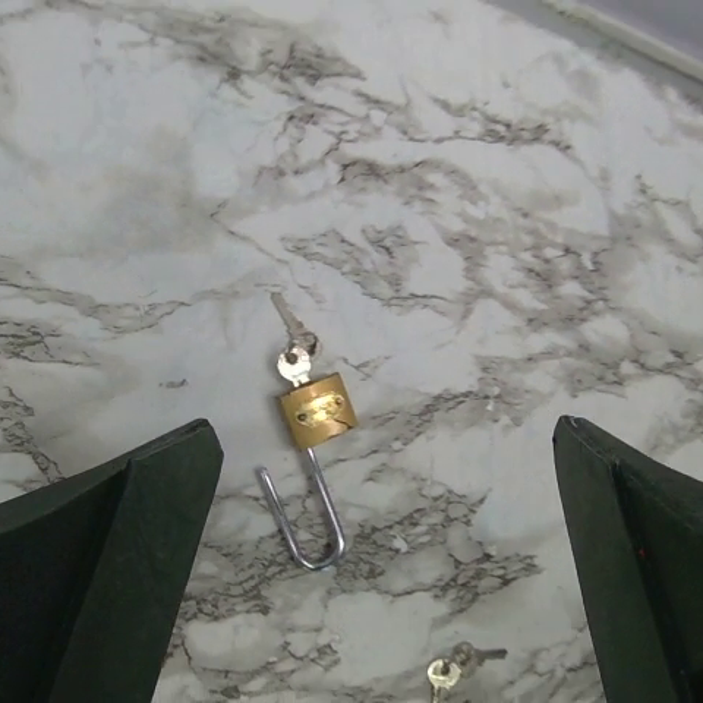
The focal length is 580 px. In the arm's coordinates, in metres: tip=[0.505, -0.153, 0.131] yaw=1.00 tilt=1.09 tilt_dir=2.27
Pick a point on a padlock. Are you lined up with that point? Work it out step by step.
Padlock: at (317, 409)
Where the gripper would land if lowered vertically: (264, 434)
Gap right in the picture ≈ 0.019 m
Gap up in the picture ≈ 0.011 m
Picture right, in the arm's axes = (cos(yaw), sin(yaw)) = (cos(1.00), sin(1.00)) = (0.540, 0.841)
Picture up, in the arm's axes = (-sin(yaw), cos(yaw)) = (-0.841, 0.540)
Move = gap right · picture right + gap up · picture up = 0.019 · (0.540, 0.841) + 0.011 · (-0.841, 0.540) = (0.001, 0.022) m
Goal = tip + move = (0.505, -0.153) + (0.001, 0.022) = (0.506, -0.131) m
Distance to move = √(0.001² + 0.022²) = 0.022 m
Lined up (within 0.02 m)? 0.022 ≥ 0.02, so no
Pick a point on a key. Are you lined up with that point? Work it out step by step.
Key: at (444, 672)
Where the gripper would land if lowered vertically: (264, 434)
Gap right in the picture ≈ 0.093 m
Gap up in the picture ≈ -0.116 m
Picture right, in the arm's axes = (cos(yaw), sin(yaw)) = (cos(1.00), sin(1.00)) = (0.540, 0.841)
Picture up, in the arm's axes = (-sin(yaw), cos(yaw)) = (-0.841, 0.540)
Move = gap right · picture right + gap up · picture up = 0.093 · (0.540, 0.841) + (-0.116) · (-0.841, 0.540) = (0.148, 0.016) m
Goal = tip + move = (0.505, -0.153) + (0.148, 0.016) = (0.653, -0.137) m
Distance to move = √(0.148² + 0.016²) = 0.149 m
Lined up (within 0.02 m)? 0.149 ≥ 0.02, so no
